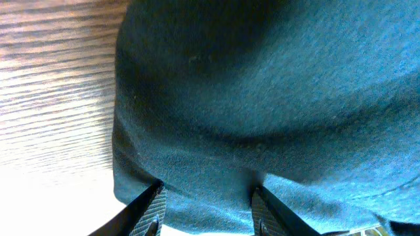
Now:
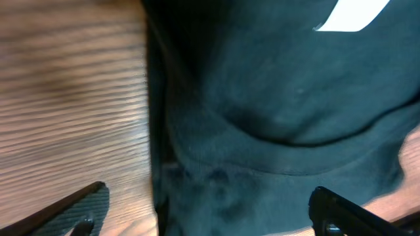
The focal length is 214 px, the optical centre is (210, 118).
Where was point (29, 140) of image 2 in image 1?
[19, 83]
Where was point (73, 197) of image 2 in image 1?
on the gripper
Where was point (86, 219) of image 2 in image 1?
on the gripper
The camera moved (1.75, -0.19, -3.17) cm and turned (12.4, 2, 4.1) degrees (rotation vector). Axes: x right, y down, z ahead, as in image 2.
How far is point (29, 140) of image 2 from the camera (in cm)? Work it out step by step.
Match in image 1: (19, 83)
Lens distortion: small
With the camera's turn undone = (19, 83) rotated by (-12.4, -2, -4.1) degrees = (6, 144)
Parallax in x = 6 - 29 = -23 px
Pixels from centre = 6 - 210 = -204 px
Depth = (focal length × move right - pixels from centre × move ahead) / parallax = (214 × 1.75 - (-204) × (-3.17)) / (-23) = (374.5 - 646.68) / (-23) = -272.18 / (-23) = 11.8 cm
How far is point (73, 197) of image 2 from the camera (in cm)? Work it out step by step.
Match in image 1: it moves with the camera, so can't triangulate
Estimated depth ≈ 7.5 cm
